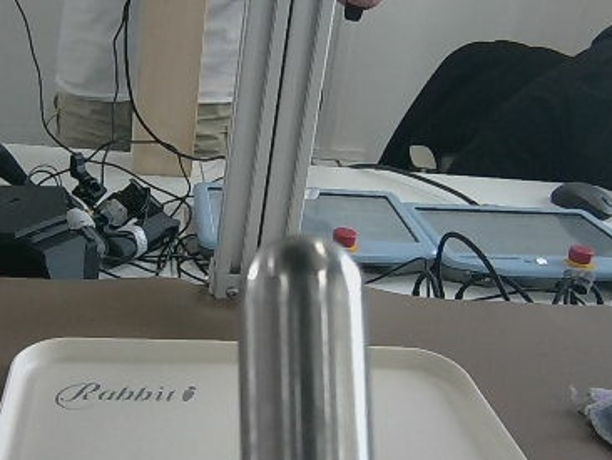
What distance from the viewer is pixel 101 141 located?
5.161 ft

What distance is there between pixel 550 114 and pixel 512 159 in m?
0.126

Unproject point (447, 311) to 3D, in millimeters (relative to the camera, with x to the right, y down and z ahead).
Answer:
(119, 69, 668)

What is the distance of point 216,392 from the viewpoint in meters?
0.502

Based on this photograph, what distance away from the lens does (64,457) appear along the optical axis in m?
0.421

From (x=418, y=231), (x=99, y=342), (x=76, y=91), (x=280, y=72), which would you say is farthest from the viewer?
(x=76, y=91)

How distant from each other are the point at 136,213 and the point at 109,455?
0.555 m

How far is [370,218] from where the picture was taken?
3.554 ft

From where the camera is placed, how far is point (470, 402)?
0.527 meters

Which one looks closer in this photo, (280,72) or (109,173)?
(280,72)

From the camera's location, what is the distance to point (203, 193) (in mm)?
1086

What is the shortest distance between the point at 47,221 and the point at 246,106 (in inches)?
9.19

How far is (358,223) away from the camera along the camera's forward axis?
1056mm

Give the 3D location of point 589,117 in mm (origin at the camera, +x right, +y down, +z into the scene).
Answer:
(562, -223, 1585)

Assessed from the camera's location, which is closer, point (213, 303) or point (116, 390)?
point (116, 390)

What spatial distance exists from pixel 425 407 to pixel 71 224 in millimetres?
428

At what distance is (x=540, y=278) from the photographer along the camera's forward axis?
0.984 m

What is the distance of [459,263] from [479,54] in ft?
4.393

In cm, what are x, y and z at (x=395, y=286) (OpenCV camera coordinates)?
(10.8, 6.9, 95.2)

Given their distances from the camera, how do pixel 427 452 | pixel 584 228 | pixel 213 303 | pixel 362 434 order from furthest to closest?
pixel 584 228 > pixel 213 303 > pixel 427 452 > pixel 362 434

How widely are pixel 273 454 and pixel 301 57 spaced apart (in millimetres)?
485

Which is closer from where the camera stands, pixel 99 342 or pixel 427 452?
pixel 427 452

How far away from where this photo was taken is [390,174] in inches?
53.70
